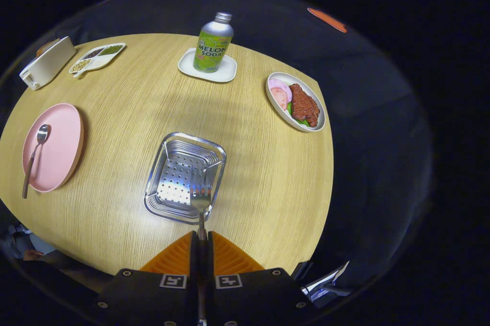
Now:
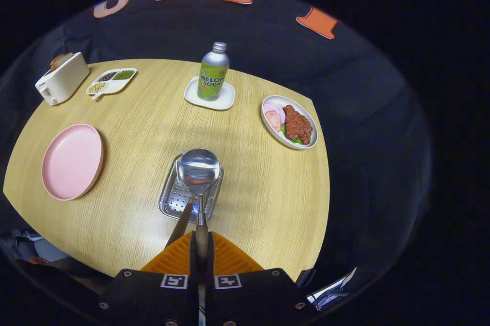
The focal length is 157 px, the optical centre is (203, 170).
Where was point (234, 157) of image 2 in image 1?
[234, 135]
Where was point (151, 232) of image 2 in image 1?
[139, 225]
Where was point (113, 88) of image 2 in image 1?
[98, 63]
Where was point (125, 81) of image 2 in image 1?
[112, 56]
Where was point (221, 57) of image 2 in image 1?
[225, 27]
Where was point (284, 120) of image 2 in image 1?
[290, 98]
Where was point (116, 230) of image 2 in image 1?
[101, 223]
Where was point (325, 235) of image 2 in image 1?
[324, 226]
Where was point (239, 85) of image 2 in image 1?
[241, 60]
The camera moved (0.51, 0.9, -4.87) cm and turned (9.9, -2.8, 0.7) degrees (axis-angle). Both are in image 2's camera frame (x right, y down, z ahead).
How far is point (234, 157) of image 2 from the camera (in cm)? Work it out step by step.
Match in image 1: (234, 135)
Lens distortion: too large to triangulate
Depth by eye ≈ 34.2 cm
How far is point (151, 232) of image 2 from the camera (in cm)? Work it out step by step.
Match in image 1: (139, 225)
Lens distortion: too large to triangulate
Depth by eye ≈ 27.4 cm
